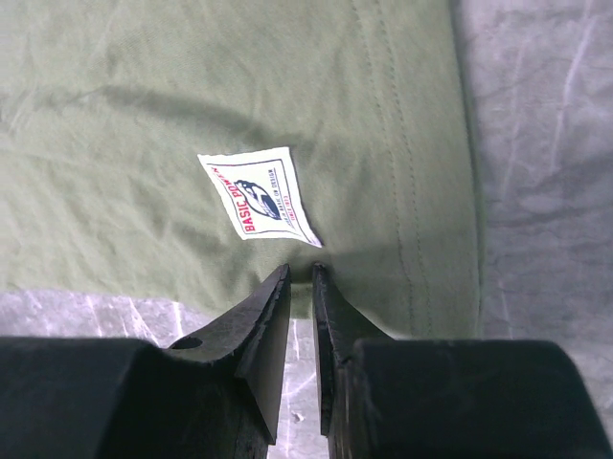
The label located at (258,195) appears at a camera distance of 142 mm.
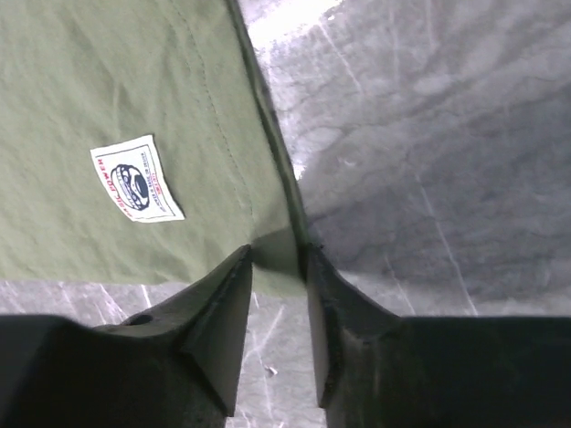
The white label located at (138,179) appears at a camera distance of 163 mm.
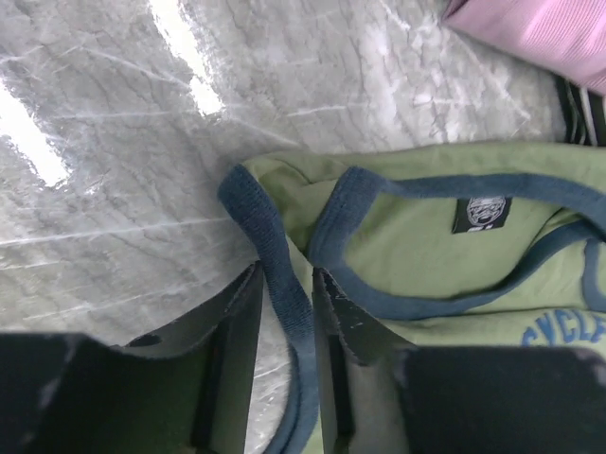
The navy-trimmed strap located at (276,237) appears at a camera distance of 166 mm.
